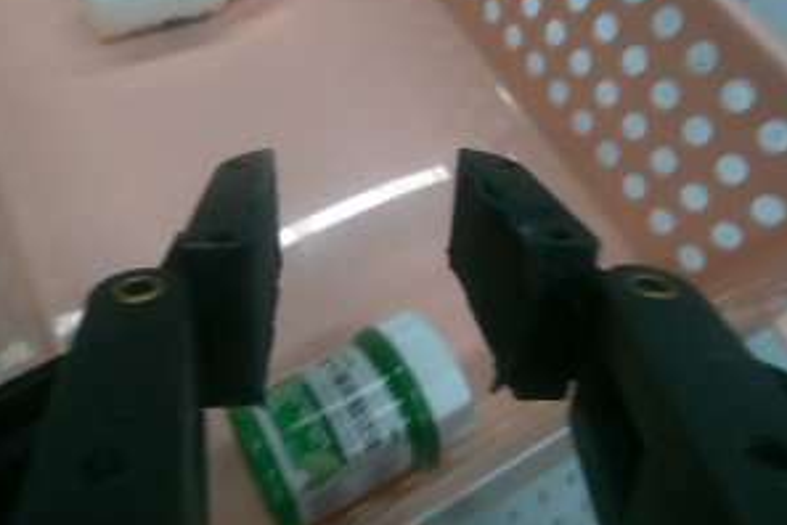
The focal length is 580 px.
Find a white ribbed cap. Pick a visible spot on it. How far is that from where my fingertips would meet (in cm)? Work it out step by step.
Where the fingertips would meet: at (362, 211), depth ≈ 10.8 cm
White ribbed cap: at (409, 332), depth ≈ 14.9 cm
Forward = object depth − fingertip depth = 14.9 − 10.8 = 4.1 cm
Right of the fingertips ≈ 1.4 cm
Down from the fingertips ≈ 3.0 cm
Straight-line distance = √(forward² + right² + down²) = √(4.1² + 1.4² + 3.0²) = 5.3 cm
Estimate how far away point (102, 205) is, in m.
0.193
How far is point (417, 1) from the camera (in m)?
0.257
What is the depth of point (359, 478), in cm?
13.9
